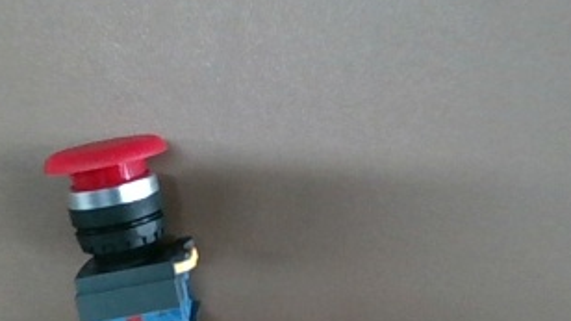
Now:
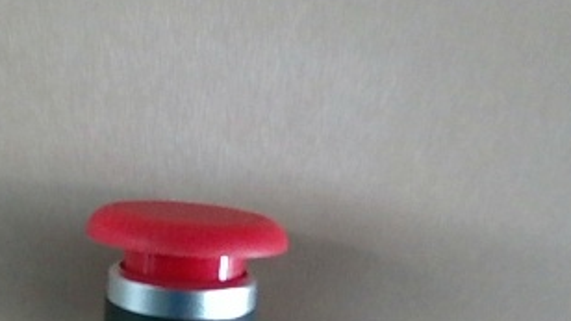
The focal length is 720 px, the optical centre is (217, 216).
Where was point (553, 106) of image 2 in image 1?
out of view
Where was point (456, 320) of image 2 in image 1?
[296, 139]
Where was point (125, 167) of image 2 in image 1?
[47, 77]
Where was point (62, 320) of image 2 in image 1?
[27, 191]
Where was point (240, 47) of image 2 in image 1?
out of view
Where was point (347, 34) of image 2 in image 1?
out of view
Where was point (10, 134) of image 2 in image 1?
out of view
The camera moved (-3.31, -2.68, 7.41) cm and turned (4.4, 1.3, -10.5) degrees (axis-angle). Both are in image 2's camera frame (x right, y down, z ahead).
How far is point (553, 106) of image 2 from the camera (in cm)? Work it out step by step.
Same point in image 1: out of view, so can't triangulate
Depth ≈ 16.4 cm
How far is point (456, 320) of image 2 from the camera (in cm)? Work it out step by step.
Same point in image 1: (296, 139)
Lens distortion: small
Corrected for the turn = (296, 139) rotated by (-4.4, -1.3, 10.5) degrees = (287, 208)
Shift in x = 287 − 456 = -169 px
Pixels from centre = 287 − 217 = 70 px
Depth = (focal length × move right − pixels from centre × move ahead) / shift = (720 × (-3.31) − 70 × 7.41) / (-169) = (-2383.2 − 518.7) / (-169) = -2901.9 / (-169) = 17.2 cm
